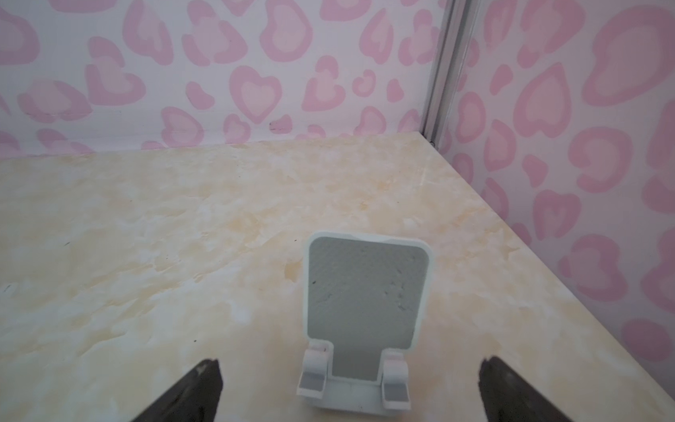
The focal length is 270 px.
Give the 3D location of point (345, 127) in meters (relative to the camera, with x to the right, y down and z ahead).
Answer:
(0.015, -0.135, 0.470)

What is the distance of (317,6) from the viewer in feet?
1.199

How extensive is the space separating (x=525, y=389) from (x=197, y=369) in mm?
100

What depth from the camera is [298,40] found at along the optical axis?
1.258ft

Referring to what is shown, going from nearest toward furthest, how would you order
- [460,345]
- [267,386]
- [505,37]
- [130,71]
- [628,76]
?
[267,386]
[460,345]
[628,76]
[505,37]
[130,71]

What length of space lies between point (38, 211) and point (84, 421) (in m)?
0.237

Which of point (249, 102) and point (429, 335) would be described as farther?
point (249, 102)

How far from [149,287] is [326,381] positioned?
0.540ft

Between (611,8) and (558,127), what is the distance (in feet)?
0.325

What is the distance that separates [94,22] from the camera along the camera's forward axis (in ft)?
1.093

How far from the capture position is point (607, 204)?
0.811ft

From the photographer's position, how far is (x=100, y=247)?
0.255 meters

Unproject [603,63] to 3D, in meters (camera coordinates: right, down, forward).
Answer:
(0.248, -0.129, 0.243)

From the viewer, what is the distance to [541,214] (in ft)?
1.027

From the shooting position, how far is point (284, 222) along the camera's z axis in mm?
285

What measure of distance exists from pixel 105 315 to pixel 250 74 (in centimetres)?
32.2

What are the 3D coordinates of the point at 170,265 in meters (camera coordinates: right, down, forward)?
(-0.147, 0.045, 0.242)

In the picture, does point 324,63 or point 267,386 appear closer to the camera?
point 267,386

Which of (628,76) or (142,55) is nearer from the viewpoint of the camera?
(628,76)

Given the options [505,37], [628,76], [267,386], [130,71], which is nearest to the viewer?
[267,386]

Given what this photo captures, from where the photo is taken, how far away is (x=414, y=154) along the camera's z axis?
40.5 centimetres

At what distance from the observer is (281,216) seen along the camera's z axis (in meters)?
0.292

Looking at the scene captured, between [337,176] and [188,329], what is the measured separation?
0.742 ft
